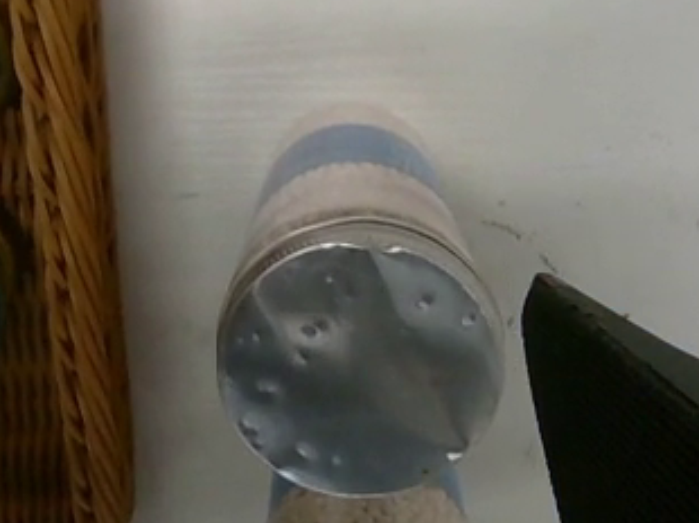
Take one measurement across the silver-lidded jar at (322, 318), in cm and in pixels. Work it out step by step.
Actual size ≈ 5.3 cm
Edge pixels: (220, 365), (464, 254)
Size in pixels = √((464 − 220)² + (365 − 254)²) = 268 px
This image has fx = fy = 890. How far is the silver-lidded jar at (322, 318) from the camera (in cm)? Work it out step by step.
Depth = focal length × actual size ÷ size in pixels = 890 × 5.3 ÷ 268 = 17.6 cm
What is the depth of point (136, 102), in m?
0.314
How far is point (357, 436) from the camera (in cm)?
17.7
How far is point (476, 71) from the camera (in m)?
0.307
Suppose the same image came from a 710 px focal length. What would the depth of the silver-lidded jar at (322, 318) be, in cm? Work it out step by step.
Depth = focal length × actual size ÷ size in pixels = 710 × 5.3 ÷ 268 = 14.0 cm
